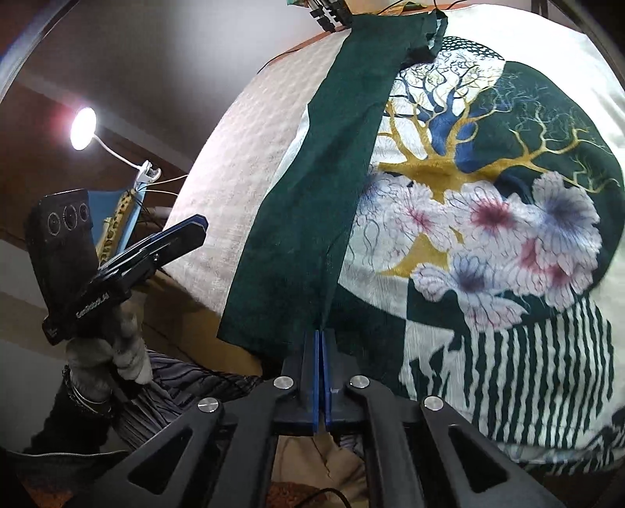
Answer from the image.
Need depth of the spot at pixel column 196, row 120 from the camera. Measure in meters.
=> 0.864
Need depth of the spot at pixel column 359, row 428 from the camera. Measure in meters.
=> 0.060
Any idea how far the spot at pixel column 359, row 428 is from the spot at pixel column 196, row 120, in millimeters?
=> 1227
